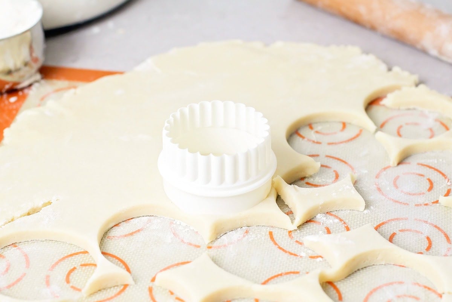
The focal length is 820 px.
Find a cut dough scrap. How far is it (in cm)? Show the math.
Location: (319, 198)
Edge pixels: (283, 199), (361, 197)
Span in the image = √((361 - 283)² + (199 - 197)²) = 78 px
Real span ≈ 4.7 cm
Distance from the camera = focal length · real span / span in the image = 820 · 4.7 / 78 = 49.4 cm
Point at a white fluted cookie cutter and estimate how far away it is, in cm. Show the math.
Location: (217, 157)
Edge pixels: (158, 166), (271, 149)
Span in the image = √((271 - 158)² + (166 - 149)²) = 114 px
Real span ≈ 6.6 cm
Distance from the camera = focal length · real span / span in the image = 820 · 6.6 / 114 = 47.5 cm
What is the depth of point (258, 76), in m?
0.620
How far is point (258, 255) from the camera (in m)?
0.463
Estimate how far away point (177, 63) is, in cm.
64.0
